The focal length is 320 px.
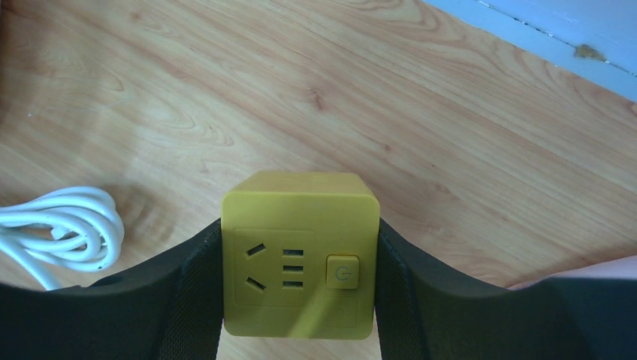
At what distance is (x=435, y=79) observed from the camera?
210mm

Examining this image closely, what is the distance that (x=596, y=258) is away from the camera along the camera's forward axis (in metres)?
0.199

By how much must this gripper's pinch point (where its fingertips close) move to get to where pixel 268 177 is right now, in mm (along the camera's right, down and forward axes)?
(-16, -20, 5)

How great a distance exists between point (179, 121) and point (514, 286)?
0.827 feet

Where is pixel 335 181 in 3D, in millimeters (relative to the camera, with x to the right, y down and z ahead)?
(9, 2, 145)

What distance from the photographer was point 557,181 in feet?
0.660

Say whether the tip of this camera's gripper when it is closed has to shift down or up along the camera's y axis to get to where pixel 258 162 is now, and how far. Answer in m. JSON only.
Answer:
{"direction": "up", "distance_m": 0.031}

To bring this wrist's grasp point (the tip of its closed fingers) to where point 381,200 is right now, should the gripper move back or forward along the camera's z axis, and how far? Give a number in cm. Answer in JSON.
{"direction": "forward", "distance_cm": 6.6}

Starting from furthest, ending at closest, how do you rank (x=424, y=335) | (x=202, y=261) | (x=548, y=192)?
1. (x=548, y=192)
2. (x=202, y=261)
3. (x=424, y=335)

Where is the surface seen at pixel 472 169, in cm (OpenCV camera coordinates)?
(10.1, -0.5, 20.8)

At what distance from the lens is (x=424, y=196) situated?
0.695 ft

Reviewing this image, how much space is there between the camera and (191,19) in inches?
9.06

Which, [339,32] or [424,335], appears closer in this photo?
[424,335]

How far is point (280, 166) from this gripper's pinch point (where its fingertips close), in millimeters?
81

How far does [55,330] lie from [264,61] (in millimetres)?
204

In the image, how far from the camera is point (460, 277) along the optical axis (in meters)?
0.079

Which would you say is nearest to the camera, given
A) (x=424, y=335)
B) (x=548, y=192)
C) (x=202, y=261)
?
(x=424, y=335)

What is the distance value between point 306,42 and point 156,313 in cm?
19.5

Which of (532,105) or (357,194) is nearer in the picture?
(357,194)

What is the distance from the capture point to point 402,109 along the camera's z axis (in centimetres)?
21.3

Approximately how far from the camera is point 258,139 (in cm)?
22.5

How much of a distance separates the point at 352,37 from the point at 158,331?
0.202 meters

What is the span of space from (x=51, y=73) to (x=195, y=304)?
25.3 centimetres

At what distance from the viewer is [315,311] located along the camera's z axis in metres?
0.118

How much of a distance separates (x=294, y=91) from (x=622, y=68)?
7.92 inches

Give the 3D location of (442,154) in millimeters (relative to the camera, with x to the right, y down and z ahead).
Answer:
(83, -16, 210)

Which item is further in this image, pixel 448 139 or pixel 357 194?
pixel 448 139
